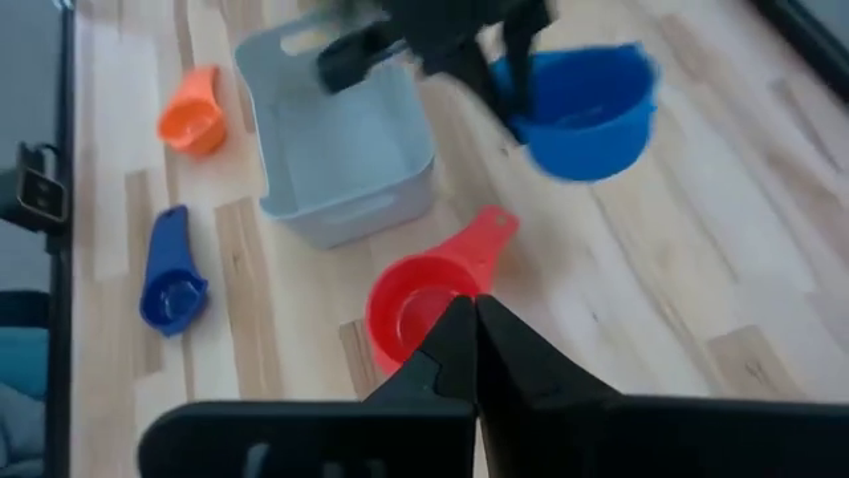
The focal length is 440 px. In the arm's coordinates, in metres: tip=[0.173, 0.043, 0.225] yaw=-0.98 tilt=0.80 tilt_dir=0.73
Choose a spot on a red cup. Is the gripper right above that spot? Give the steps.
Red cup: at (446, 272)
Going straight down, the gripper lands at: (490, 399)
Error right in the picture ≈ -0.027 m
Error up in the picture ≈ 0.087 m
Picture right, in the arm's axes = (cos(yaw), sin(yaw)) = (cos(-0.98), sin(-0.98)) = (0.557, -0.830)
Picture up, in the arm's axes = (-sin(yaw), cos(yaw)) = (0.830, 0.557)
Move = error right × picture right + error up × picture up = -0.027 × (0.557, -0.830) + 0.087 × (0.830, 0.557) = (0.057, 0.071) m
Target = tip + move = (0.173, 0.043) + (0.057, 0.071) = (0.230, 0.114) m
Length of the move = √(0.057² + 0.071²) = 0.091 m
Lined up (within 0.02 m)? 0.091 ≥ 0.02, so no
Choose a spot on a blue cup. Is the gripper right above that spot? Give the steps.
Blue cup: at (585, 132)
Going straight down, the gripper lands at: (490, 399)
Error right in the picture ≈ 0.059 m
Error up in the picture ≈ 0.117 m
Picture right, in the arm's axes = (cos(yaw), sin(yaw)) = (cos(-0.98), sin(-0.98)) = (0.557, -0.830)
Picture up, in the arm's axes = (-sin(yaw), cos(yaw)) = (0.830, 0.557)
Move = error right × picture right + error up × picture up = 0.059 × (0.557, -0.830) + 0.117 × (0.830, 0.557) = (0.130, 0.016) m
Target = tip + move = (0.173, 0.043) + (0.130, 0.016) = (0.303, 0.059) m
Length of the move = √(0.130² + 0.016²) = 0.131 m
Lined up (within 0.02 m)? 0.131 ≥ 0.02, so no
